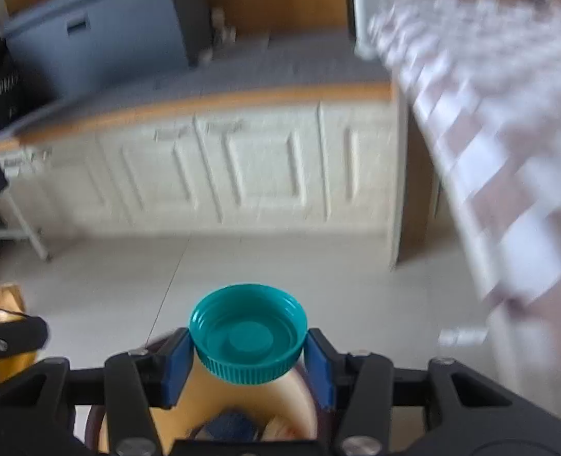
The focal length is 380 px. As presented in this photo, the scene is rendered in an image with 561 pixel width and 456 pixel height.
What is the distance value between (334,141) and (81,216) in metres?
0.980

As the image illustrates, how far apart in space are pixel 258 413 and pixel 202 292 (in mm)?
670

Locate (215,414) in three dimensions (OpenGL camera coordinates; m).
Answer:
(-0.088, -0.261, -0.488)

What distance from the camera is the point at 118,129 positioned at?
106.9cm

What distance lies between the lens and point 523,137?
0.196 m

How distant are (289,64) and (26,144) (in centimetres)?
92.8

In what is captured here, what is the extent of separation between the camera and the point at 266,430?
46.5 centimetres

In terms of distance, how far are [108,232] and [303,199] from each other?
768 mm

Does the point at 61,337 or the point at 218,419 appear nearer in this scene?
the point at 218,419

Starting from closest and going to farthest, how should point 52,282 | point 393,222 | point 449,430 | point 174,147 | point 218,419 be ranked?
1. point 449,430
2. point 218,419
3. point 393,222
4. point 174,147
5. point 52,282

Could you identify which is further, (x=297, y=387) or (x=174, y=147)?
(x=174, y=147)

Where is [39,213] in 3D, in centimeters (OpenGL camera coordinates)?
(-98.4, 6.7, -135.5)

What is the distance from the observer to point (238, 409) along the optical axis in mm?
488

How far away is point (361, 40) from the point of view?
0.985 m

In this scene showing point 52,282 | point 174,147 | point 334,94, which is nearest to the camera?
point 334,94

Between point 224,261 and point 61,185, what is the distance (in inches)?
26.80

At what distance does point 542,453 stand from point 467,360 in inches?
36.76

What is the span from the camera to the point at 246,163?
1108mm

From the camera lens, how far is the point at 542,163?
0.570 ft

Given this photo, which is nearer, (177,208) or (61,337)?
(61,337)

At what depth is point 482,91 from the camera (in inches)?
9.93

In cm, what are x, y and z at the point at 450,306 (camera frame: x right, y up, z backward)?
(46.7, -20.8, -96.0)

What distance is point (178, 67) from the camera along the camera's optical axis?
1123 millimetres
